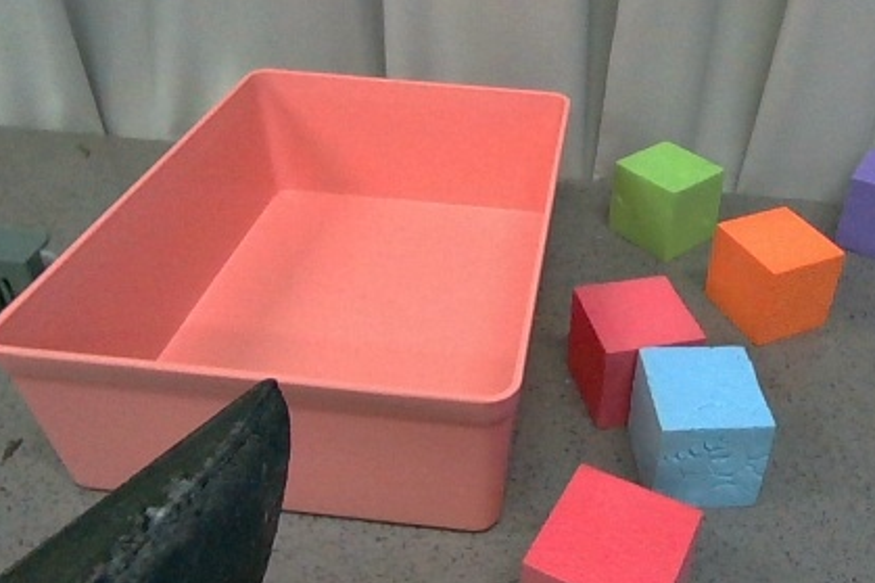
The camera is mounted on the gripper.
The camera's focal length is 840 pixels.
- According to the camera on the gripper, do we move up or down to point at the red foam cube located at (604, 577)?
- Down
